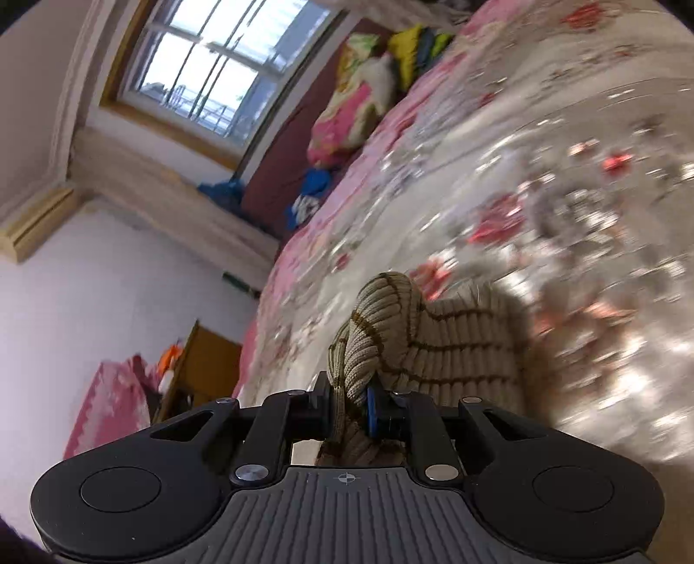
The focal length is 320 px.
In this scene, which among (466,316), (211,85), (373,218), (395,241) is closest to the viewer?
(466,316)

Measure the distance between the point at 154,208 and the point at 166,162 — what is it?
0.37 metres

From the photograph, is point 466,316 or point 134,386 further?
point 134,386

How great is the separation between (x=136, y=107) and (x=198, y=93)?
555 millimetres

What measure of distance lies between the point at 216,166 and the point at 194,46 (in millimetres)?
1026

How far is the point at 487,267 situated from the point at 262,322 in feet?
3.04

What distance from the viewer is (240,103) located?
2003 millimetres

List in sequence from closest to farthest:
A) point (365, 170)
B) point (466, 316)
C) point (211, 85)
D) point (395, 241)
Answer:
point (466, 316) < point (395, 241) < point (365, 170) < point (211, 85)

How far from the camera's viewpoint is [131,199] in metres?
2.00

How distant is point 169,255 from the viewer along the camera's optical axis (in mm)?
2220

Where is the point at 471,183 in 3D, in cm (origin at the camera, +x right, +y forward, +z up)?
(15.6, 37.4, 14.9)

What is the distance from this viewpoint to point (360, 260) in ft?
1.89

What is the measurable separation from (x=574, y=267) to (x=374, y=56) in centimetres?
159.7

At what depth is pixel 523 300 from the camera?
0.24 metres

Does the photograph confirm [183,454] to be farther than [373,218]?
No

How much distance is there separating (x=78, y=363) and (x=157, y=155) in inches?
63.29

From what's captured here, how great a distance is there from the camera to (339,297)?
0.57 meters

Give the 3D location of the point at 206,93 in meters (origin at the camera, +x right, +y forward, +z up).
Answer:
(-1.090, 1.953, 1.588)

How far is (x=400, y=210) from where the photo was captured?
520mm

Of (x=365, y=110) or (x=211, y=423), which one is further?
(x=365, y=110)

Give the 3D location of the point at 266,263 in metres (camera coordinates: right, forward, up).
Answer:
(-0.584, 2.273, 0.264)

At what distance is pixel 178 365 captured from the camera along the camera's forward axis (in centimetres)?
132.6

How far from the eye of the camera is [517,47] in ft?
1.30
